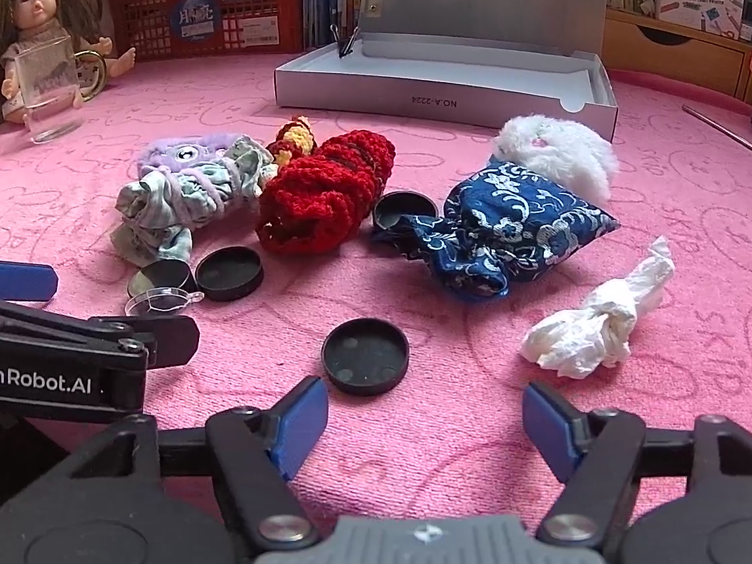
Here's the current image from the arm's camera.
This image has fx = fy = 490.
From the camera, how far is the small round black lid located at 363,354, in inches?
It's roughly 7.4 in from the lens.
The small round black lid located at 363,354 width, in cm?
Around 3.3 cm across.
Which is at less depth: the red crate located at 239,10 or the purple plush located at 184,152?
The purple plush is in front.
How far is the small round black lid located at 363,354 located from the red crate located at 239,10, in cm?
It comes to 65.1 cm.
